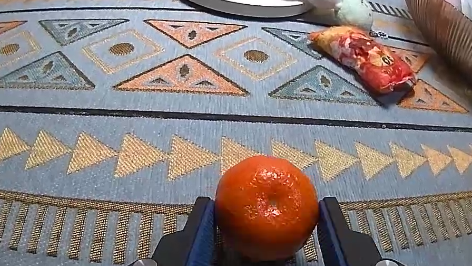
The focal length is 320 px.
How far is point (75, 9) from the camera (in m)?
0.244
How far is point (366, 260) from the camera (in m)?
0.080
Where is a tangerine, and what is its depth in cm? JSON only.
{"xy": [266, 202], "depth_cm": 10.8}
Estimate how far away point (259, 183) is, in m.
0.111
